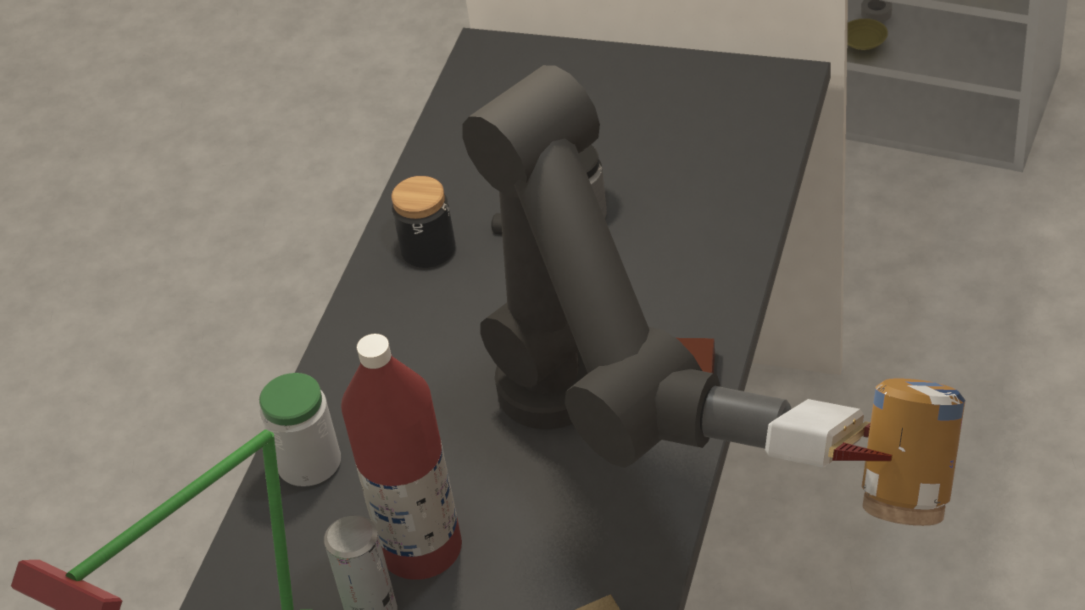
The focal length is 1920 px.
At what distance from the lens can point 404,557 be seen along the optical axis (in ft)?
6.492

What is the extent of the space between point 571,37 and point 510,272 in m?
0.775

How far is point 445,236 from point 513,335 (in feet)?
0.982

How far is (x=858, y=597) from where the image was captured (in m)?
2.735

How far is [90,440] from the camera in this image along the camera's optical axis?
3.097m

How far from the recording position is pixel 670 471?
2.072m

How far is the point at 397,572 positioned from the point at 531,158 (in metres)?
0.478

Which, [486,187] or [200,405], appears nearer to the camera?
[486,187]

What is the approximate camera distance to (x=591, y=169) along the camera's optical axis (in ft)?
7.489

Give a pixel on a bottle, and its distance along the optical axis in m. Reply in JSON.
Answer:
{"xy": [401, 463], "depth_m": 1.872}

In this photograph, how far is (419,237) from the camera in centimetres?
228.8

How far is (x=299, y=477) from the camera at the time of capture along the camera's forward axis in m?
2.091

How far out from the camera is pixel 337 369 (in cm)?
222.7

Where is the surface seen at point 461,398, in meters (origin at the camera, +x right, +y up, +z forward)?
(-0.092, -0.106, 2.176)

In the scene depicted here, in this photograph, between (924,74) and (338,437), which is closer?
(338,437)

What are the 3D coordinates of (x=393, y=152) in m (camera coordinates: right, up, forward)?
(-0.272, 0.280, 3.521)

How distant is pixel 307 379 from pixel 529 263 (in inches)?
11.17

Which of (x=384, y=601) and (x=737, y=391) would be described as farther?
(x=384, y=601)
